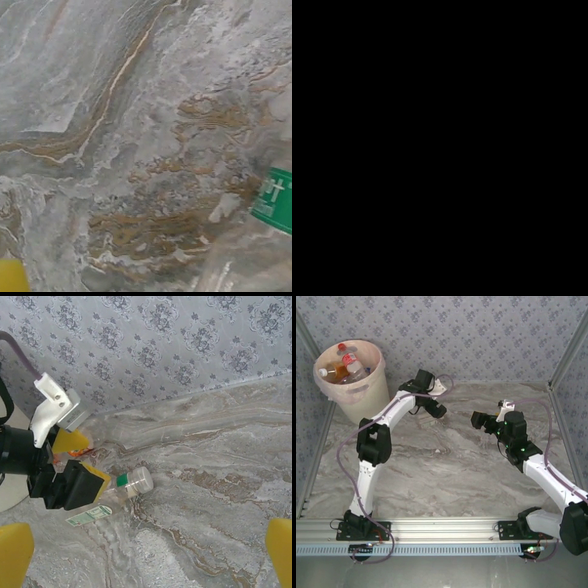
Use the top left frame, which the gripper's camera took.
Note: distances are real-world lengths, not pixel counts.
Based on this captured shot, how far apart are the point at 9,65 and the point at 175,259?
124 millimetres

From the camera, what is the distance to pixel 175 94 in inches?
7.29

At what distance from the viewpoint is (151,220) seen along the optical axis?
183mm

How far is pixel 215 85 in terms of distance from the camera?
181 mm

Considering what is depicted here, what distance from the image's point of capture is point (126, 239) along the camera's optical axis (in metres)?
0.186

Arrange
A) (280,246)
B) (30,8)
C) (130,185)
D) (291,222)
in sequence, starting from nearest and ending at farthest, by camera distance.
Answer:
(291,222) < (280,246) < (130,185) < (30,8)

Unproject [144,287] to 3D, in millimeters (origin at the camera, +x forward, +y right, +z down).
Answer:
(182, 0, 62)

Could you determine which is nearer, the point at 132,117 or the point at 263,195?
the point at 263,195

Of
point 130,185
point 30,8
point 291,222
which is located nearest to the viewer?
point 291,222

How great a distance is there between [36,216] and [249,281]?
0.102 m

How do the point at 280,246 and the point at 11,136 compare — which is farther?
the point at 11,136

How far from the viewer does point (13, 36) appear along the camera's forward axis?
21.1 centimetres

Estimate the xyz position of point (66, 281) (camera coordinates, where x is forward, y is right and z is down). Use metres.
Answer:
(0.192, -0.035, 0.061)

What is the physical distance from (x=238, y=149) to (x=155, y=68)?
5.5cm

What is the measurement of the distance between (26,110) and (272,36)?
0.400 feet

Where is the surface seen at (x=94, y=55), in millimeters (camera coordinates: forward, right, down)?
(198, -24, -43)

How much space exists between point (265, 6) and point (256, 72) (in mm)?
31

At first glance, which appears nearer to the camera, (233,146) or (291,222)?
(291,222)

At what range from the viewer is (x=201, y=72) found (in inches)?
7.20

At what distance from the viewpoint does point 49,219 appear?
0.196 m

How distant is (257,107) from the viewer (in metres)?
0.174

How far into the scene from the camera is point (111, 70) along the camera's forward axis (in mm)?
195

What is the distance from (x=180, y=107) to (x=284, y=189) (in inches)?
2.81
